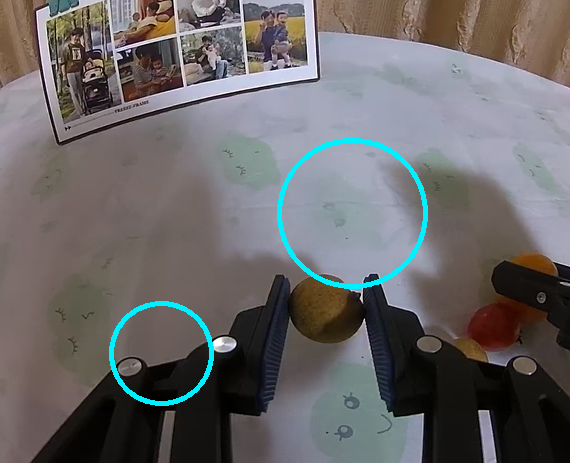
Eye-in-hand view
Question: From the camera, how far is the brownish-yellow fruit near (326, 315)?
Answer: about 10.7 cm

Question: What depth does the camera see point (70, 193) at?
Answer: about 21.7 cm

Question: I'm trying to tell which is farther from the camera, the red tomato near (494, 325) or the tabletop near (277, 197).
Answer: the tabletop

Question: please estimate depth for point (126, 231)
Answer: about 19.5 cm

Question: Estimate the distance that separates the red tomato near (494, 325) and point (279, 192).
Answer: about 15.8 cm

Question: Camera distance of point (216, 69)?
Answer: about 28.4 cm

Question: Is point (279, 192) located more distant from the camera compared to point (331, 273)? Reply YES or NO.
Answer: YES

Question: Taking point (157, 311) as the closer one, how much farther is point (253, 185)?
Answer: about 6.0 cm

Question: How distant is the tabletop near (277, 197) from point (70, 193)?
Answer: about 17.1 cm

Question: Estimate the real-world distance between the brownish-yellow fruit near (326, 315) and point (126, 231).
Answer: about 15.1 cm

